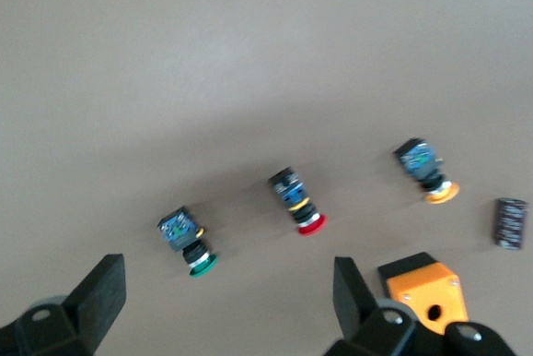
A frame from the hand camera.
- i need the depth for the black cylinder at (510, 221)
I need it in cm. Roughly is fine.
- 46 centimeters
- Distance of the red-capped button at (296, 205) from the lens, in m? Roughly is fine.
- 0.42 meters
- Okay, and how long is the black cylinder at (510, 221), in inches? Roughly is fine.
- 3 inches
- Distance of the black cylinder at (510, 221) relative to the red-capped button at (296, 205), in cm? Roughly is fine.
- 29 centimeters
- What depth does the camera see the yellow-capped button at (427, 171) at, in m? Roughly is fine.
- 0.43 meters
